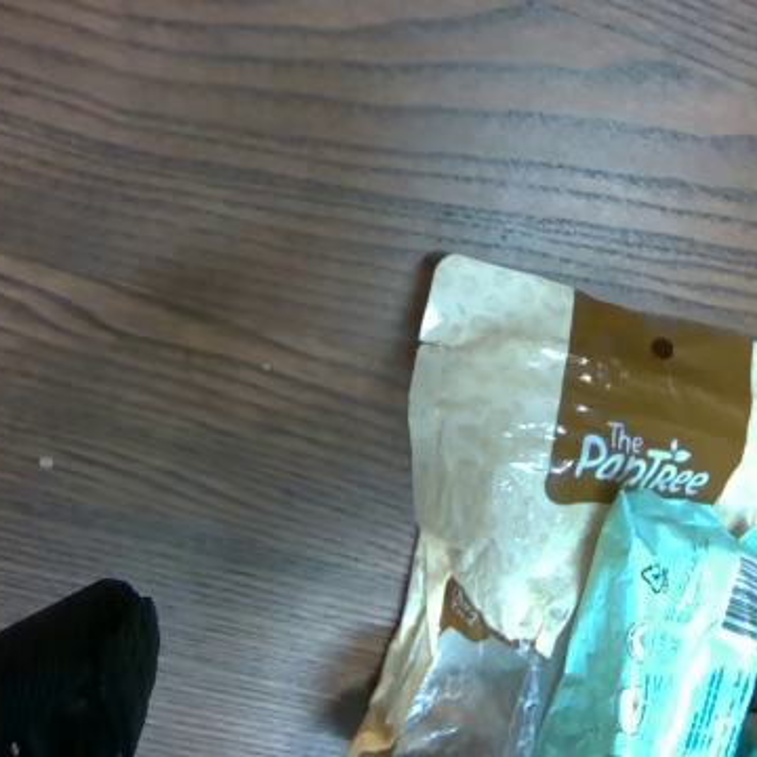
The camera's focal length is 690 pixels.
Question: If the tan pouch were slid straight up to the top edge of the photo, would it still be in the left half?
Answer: No.

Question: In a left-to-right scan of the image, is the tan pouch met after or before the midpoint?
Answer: After.

